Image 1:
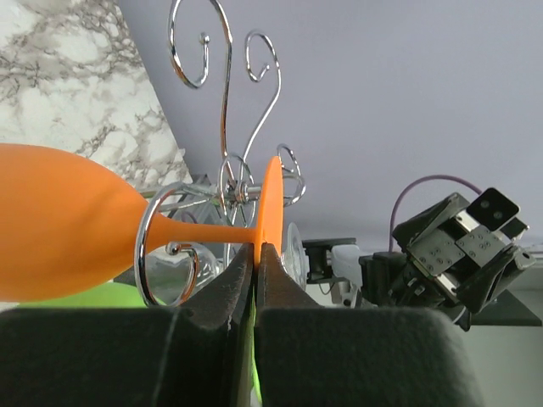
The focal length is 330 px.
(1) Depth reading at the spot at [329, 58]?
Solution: 60.4 cm
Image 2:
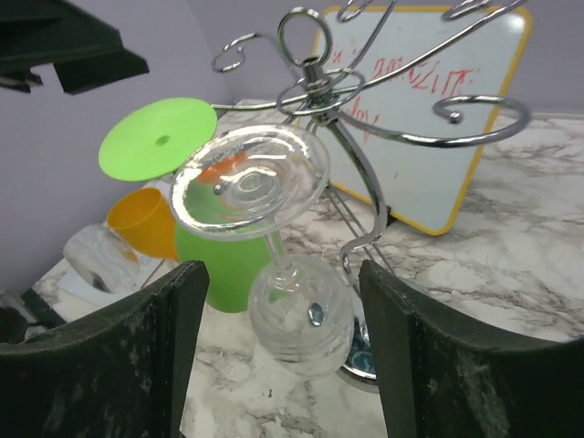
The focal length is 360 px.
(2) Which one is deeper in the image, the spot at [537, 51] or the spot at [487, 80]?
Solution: The spot at [537, 51]
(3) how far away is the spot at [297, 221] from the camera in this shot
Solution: 62.0 cm
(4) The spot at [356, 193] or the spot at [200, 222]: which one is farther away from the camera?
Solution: The spot at [356, 193]
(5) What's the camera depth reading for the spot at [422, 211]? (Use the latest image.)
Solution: 49.2 cm
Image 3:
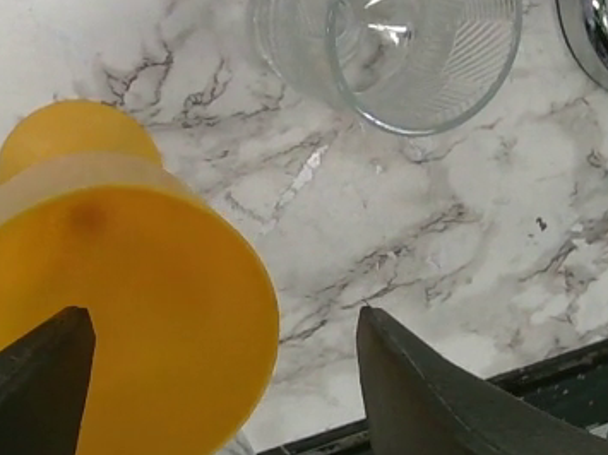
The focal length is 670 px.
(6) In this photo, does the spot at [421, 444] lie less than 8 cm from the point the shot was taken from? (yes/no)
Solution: No
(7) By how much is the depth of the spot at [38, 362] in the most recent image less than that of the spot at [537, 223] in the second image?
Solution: 36.8 cm
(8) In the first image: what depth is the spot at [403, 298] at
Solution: 40.9 cm
